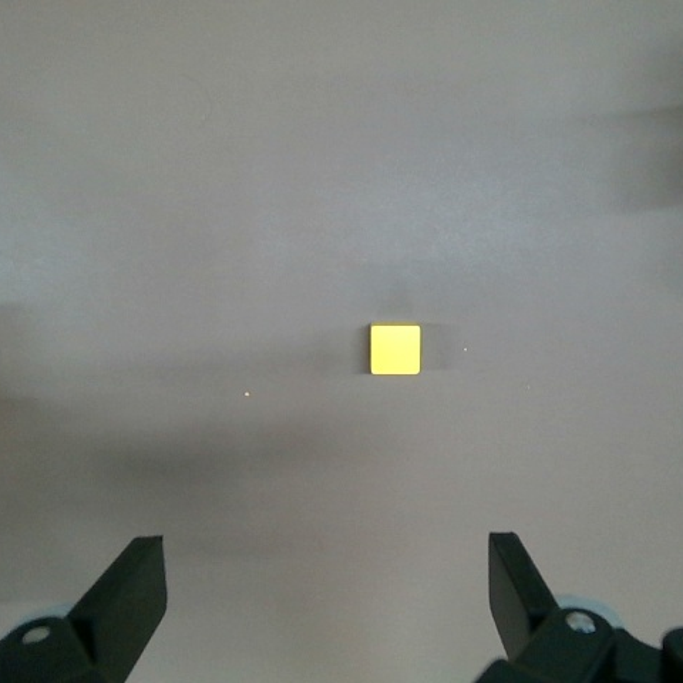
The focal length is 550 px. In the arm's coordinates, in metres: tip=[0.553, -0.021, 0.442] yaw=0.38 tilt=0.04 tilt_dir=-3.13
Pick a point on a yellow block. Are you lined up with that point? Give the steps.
Yellow block: at (393, 340)
Going straight down, the gripper lands at: (364, 356)
Gap right in the image ≈ 0.031 m
Gap up in the image ≈ 0.021 m
Image right, in the arm's axes = (cos(yaw), sin(yaw)) = (cos(0.38), sin(0.38)) = (0.929, 0.371)
Image up, in the arm's axes = (-sin(yaw), cos(yaw)) = (-0.371, 0.929)
Move = gap right × image right + gap up × image up = 0.031 × (0.929, 0.371) + 0.021 × (-0.371, 0.929) = (0.021, 0.031) m
Target = tip + move = (0.553, -0.021) + (0.021, 0.031) = (0.574, 0.010) m
Length of the move = √(0.021² + 0.031²) = 0.037 m
Lined up (within 0.02 m)? 0.037 ≥ 0.02, so no
